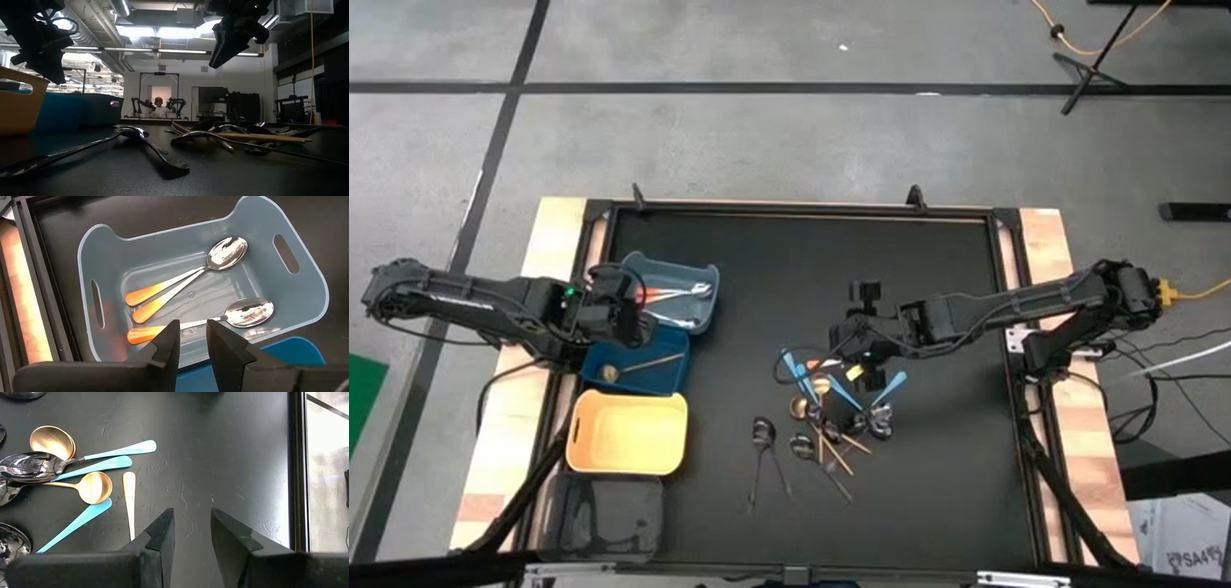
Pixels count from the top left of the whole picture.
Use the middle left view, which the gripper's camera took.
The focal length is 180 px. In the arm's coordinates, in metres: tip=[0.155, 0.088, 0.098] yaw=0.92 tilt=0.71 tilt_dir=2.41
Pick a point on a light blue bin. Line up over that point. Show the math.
Light blue bin: pixel (103, 256)
Spot straight below the gripper: (178, 343)
Error right in the picture ≈ -0.082 m
Error up in the picture ≈ 0.083 m
Picture right, in the arm's axes = (cos(yaw), sin(yaw)) = (cos(0.92), sin(0.92)) = (0.606, 0.796)
Picture up, in the arm's axes = (-sin(yaw), cos(yaw)) = (-0.796, 0.606)
Move = error right × picture right + error up × picture up = -0.082 × (0.606, 0.796) + 0.083 × (-0.796, 0.606) = (-0.116, -0.015) m
New position = tip + move = (0.155, 0.088) + (-0.116, -0.015) = (0.039, 0.073) m
Length of the move = √((-0.116)² + (-0.015)²) = 0.117 m
Lined up before moving (within 0.02 m)? 0.117 ≥ 0.02, so no
